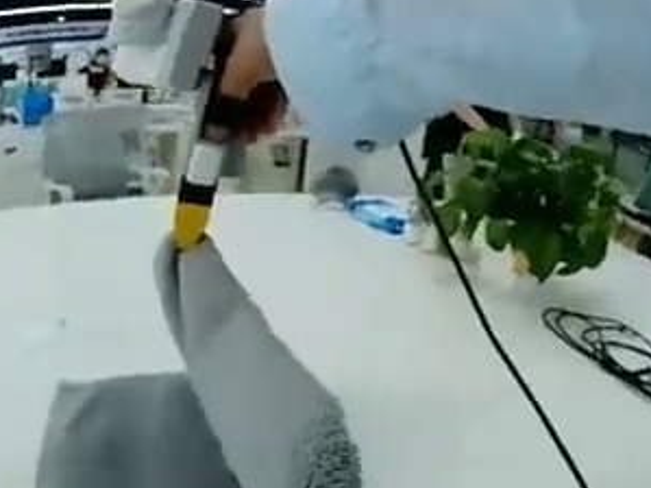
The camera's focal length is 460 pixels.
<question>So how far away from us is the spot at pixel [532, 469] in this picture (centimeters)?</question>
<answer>36.6 centimeters</answer>
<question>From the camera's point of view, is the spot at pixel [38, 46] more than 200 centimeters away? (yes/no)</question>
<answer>Yes</answer>
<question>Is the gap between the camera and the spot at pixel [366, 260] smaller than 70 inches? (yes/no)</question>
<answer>Yes</answer>
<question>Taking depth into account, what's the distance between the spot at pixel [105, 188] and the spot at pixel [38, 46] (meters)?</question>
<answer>3.919 meters</answer>
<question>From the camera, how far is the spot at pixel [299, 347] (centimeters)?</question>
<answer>51.5 centimeters</answer>
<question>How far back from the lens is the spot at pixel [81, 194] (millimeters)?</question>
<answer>2136 millimeters</answer>
